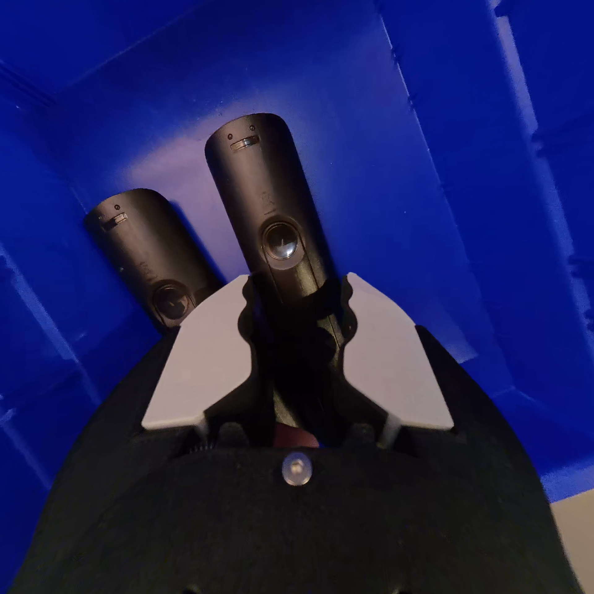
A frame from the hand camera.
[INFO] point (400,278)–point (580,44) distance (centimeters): 9.7
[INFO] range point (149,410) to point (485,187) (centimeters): 15.1
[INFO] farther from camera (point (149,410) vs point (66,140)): point (66,140)
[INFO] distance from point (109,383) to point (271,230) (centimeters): 10.1
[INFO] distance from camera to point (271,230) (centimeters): 11.5
